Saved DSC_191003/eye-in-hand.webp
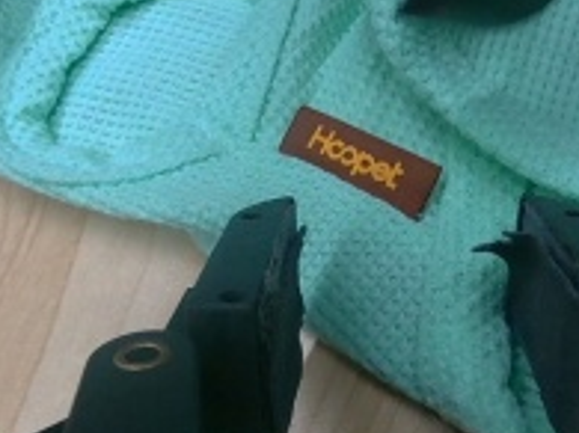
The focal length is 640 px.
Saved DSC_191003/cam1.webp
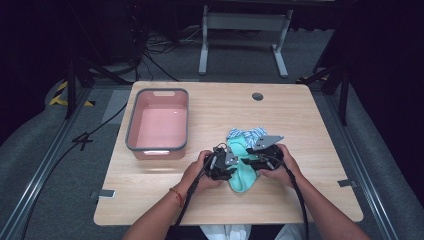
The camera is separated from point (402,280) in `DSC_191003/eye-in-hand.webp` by 9.8 cm.
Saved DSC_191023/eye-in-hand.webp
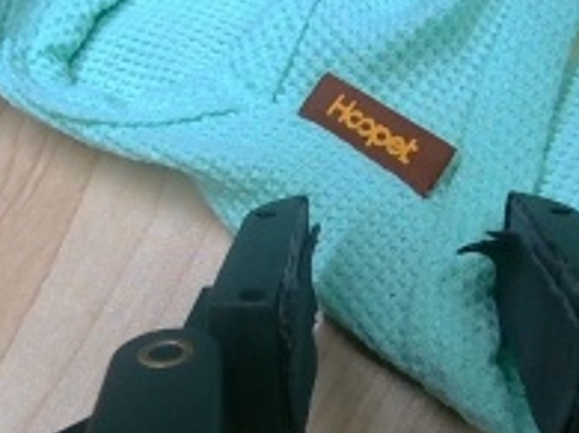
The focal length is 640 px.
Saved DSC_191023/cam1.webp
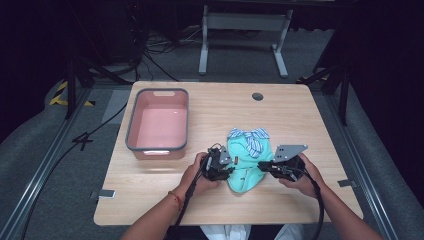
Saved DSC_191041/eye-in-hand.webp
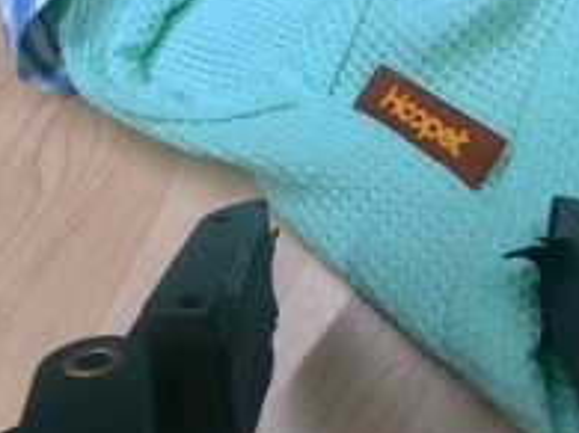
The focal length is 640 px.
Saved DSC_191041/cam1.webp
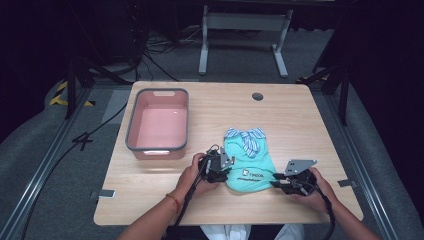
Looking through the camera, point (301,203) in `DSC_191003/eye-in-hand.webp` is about 10.8 cm away.
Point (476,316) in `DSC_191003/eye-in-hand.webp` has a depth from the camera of 9.2 cm.
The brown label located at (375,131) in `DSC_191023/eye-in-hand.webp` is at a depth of 11.9 cm.
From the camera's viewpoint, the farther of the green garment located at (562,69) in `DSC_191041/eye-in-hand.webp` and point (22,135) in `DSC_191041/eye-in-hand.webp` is point (22,135) in `DSC_191041/eye-in-hand.webp`.
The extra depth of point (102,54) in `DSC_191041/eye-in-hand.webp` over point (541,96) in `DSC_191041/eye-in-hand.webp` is 3.7 cm.
